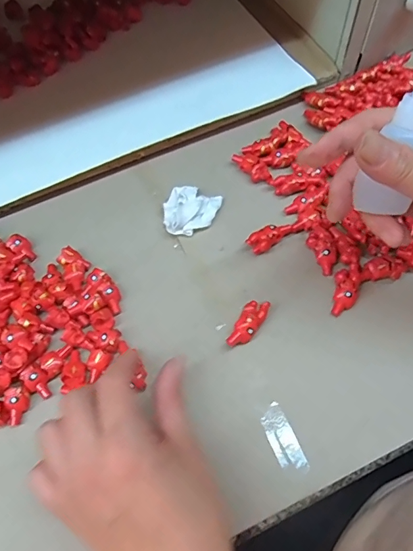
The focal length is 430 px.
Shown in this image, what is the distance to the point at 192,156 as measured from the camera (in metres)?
0.408

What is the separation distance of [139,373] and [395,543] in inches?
8.59

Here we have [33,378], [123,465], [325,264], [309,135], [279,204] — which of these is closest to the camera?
[123,465]

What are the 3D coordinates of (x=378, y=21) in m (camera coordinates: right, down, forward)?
(0.171, -0.252, 0.423)

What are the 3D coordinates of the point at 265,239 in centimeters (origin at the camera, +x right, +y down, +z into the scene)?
(4.8, -3.0, 34.9)

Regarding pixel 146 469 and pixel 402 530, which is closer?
pixel 146 469

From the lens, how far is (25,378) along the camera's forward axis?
30.3 cm

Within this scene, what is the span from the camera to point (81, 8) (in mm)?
481

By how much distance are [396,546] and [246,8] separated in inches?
21.67

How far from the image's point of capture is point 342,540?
344 millimetres

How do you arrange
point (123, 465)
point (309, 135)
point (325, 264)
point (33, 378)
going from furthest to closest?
point (309, 135)
point (325, 264)
point (33, 378)
point (123, 465)

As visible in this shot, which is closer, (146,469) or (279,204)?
(146,469)

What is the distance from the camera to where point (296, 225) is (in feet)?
1.182

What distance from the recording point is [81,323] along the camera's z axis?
32.9 cm

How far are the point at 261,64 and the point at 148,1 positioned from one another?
163 millimetres

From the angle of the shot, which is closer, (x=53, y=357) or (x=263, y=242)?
(x=53, y=357)

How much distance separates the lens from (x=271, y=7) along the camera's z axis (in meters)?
0.492

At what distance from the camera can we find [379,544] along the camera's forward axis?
0.311m

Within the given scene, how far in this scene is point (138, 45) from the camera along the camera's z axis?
0.485 m

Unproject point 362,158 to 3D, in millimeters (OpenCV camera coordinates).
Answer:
(79, -60, 217)

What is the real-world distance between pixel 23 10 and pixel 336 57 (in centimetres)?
36.8

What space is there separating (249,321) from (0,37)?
1.402 feet

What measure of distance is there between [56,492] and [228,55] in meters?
0.454
